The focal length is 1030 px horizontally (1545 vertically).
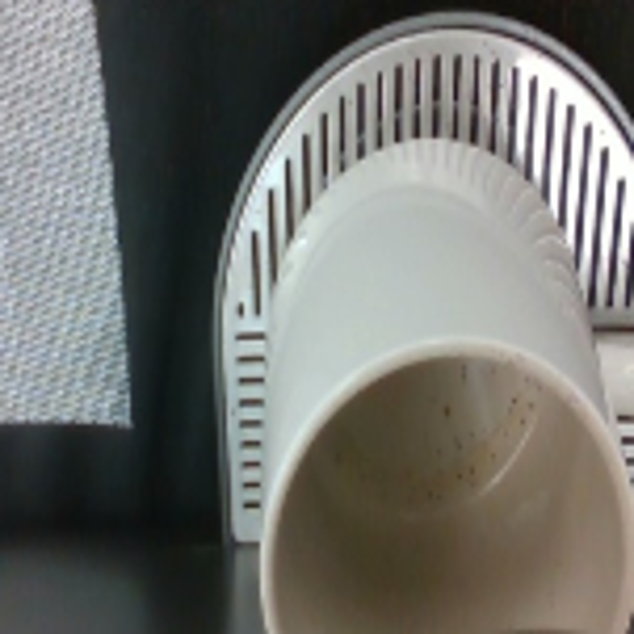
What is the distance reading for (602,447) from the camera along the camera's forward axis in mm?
252

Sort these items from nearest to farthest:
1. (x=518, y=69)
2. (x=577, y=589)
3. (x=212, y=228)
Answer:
(x=577, y=589) < (x=518, y=69) < (x=212, y=228)

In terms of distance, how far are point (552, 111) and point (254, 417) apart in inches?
4.59

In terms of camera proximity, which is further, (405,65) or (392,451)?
(392,451)

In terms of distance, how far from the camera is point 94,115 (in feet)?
1.135

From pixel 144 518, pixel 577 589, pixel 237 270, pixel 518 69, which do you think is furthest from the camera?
pixel 144 518

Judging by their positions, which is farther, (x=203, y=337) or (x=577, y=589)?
(x=203, y=337)

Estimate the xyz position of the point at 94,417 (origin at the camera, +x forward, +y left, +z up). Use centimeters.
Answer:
(37.8, 8.2, -2.5)

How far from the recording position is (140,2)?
0.334 metres

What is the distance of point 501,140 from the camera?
31.7 cm

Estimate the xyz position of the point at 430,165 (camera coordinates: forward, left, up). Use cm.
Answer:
(30.5, -3.3, 2.9)

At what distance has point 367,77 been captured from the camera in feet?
1.024

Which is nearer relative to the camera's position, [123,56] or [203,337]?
[123,56]

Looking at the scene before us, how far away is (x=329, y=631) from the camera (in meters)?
0.295

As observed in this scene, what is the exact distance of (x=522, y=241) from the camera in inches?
11.57

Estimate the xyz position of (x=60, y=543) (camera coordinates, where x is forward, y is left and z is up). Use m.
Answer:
(0.373, 0.094, -0.055)

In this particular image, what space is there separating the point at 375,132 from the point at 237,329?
0.210 feet

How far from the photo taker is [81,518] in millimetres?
388

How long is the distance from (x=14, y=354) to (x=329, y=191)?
133mm

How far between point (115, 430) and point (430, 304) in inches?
6.47

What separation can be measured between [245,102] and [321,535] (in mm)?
99

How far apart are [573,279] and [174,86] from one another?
0.134 m

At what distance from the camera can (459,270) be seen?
26.7cm
